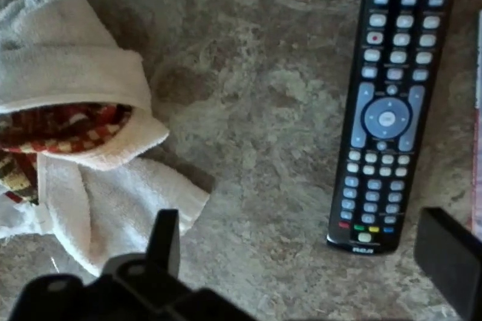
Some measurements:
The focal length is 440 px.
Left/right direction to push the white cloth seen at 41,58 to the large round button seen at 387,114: right.
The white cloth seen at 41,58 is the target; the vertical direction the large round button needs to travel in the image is up.
